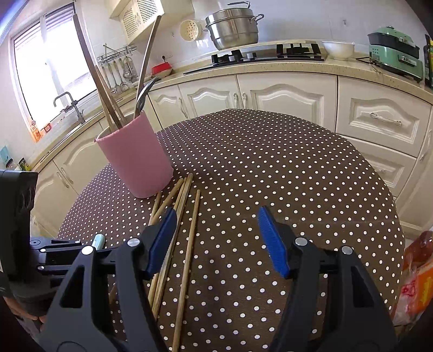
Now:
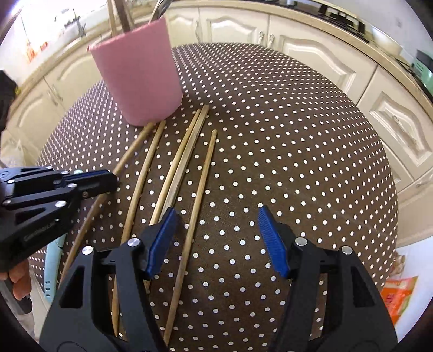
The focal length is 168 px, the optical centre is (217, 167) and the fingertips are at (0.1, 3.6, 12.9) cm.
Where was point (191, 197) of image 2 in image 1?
[186, 240]
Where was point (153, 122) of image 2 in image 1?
[153, 194]
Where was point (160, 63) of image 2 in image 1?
[147, 148]
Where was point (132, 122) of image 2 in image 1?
[137, 195]
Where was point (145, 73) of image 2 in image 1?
[139, 156]
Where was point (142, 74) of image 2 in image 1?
[137, 157]
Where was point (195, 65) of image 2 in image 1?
[179, 143]
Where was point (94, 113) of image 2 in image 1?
[106, 191]
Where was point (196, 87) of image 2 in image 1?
[183, 161]
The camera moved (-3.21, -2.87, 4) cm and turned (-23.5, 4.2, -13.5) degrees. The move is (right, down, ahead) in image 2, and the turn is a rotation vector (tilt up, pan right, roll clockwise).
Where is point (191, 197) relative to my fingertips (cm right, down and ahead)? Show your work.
In image 1: (186, 240)
Lens distortion: too large to triangulate
Depth ≈ 13.1 cm
Right of the camera = (x − centre x) × depth ÷ focal length = (191 − 217) × 13.1 ÷ 168 = -2.0 cm
Down from the camera = (y − centre y) × depth ÷ focal length = (197 − 167) × 13.1 ÷ 168 = 2.3 cm
Offset = (right, down, depth) − fingertips = (-2.0, 2.3, 13.1) − (0.1, 3.6, 12.9) = (-2.1, -1.3, 0.2) cm
Between the fingers? maybe
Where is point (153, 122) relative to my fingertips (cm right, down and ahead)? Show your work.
In image 1: (153, 194)
Lens distortion: too large to triangulate
Depth ≈ 16.5 cm
Right of the camera ≈ -6.8 cm
Down from the camera ≈ -4.8 cm
Offset = (right, down, depth) − fingertips = (-6.8, -4.8, 16.5) − (0.1, 3.6, 12.9) = (-6.9, -8.4, 3.6) cm
Between the fingers? no
